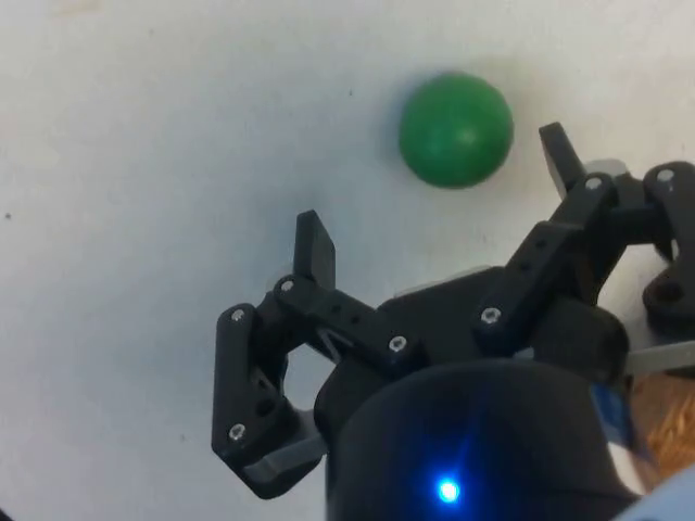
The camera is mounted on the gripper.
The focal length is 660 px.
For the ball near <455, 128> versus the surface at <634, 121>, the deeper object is the surface at <634, 121>.
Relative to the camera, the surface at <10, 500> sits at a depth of 50.0 centimeters.
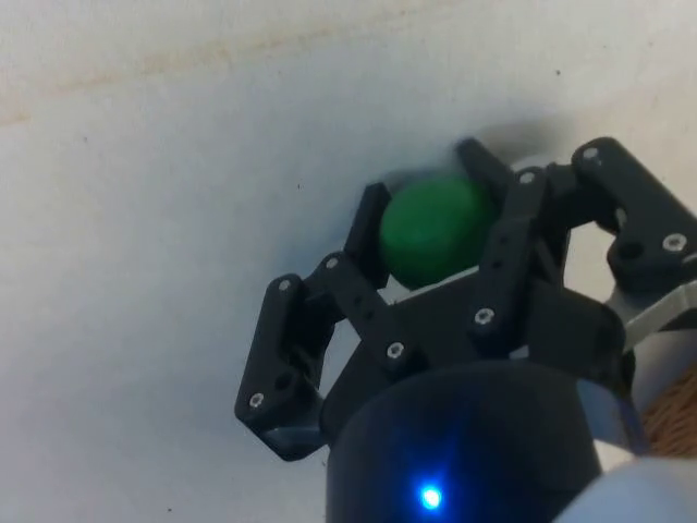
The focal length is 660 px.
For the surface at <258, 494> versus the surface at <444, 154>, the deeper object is the surface at <258, 494>.
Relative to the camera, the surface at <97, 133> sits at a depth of 24.8 centimeters.
